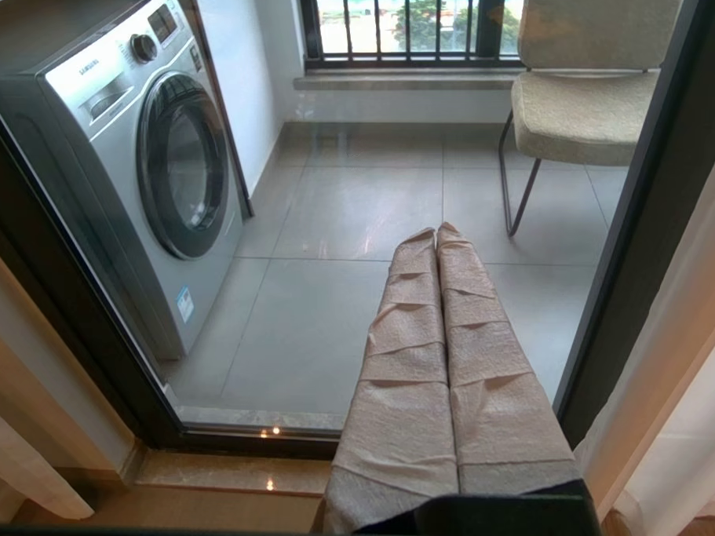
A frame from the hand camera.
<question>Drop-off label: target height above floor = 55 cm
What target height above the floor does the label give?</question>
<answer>55 cm</answer>
<question>Which lies at the greater depth: point x=355, y=102 or point x=242, y=436?</question>
<answer>Point x=355, y=102</answer>
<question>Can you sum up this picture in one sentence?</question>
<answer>A gripper with two fabric-wrapped fingers points through a dark-framed glass door toward a tiled area with a washing machine and a chair.</answer>
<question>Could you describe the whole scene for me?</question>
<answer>A pair of gripper fingers wrapped in beige material reaches toward a dark-framed glass panel, with pale curtains on either side. Beyond it is a grey-tiled space with a silver front-loading washing machine on the left and a light upholstered chair on the right. At the back, a window with dark vertical bars lets in daylight and a view of greenery.</answer>
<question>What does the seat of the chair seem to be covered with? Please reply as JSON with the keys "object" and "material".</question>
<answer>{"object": "chair seat", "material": "fabric"}</answer>
<question>What distance is point x=311, y=126 from the camera at?</question>
<answer>201 cm</answer>
<question>Give me the range from the camera to the point @ x=227, y=486.</question>
<answer>111 cm</answer>
